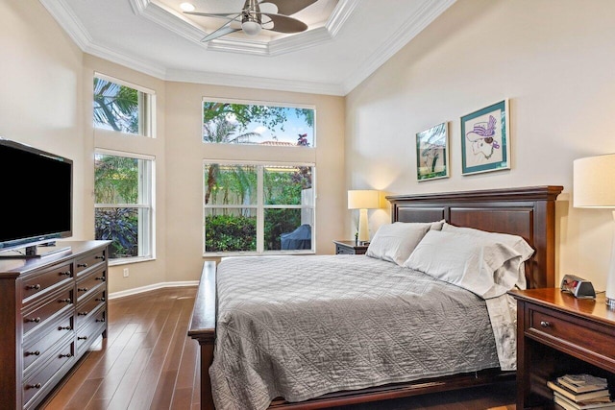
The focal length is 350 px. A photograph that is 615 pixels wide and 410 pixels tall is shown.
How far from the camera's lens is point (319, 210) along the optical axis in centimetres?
568

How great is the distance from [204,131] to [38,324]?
12.3 ft

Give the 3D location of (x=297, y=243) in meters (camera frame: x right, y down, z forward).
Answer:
(-0.16, 0.63, 5.70)

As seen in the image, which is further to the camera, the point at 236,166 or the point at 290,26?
the point at 236,166

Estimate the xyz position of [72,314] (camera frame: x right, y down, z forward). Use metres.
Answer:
(-1.66, 0.77, 2.46)

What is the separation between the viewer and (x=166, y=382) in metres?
2.40

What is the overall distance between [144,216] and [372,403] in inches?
161

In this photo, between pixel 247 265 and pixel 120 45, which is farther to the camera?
pixel 120 45

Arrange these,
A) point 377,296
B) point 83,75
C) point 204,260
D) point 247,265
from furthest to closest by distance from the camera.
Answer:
point 204,260 > point 83,75 > point 247,265 > point 377,296

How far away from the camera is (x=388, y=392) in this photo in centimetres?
192

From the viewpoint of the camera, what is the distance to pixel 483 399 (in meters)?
2.16

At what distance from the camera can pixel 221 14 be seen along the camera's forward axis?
2811 millimetres

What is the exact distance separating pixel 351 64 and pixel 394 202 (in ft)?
6.89

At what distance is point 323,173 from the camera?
5684 mm

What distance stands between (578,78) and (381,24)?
219cm

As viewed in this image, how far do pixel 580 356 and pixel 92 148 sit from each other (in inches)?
194

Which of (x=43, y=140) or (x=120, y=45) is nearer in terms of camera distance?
(x=43, y=140)

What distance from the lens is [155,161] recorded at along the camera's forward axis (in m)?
4.95

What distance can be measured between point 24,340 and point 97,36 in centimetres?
358

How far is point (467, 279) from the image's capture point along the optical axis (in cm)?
216

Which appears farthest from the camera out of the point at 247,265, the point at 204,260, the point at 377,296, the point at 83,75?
the point at 204,260

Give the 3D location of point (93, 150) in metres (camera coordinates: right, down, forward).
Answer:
(-2.64, -0.68, 4.31)

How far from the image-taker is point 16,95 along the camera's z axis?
2.81 m
